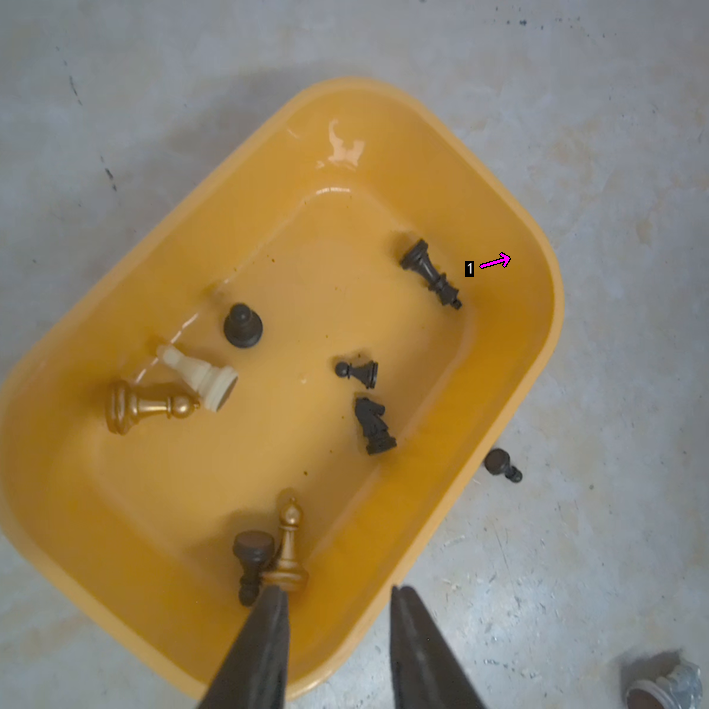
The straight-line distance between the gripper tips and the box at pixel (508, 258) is 18 cm.
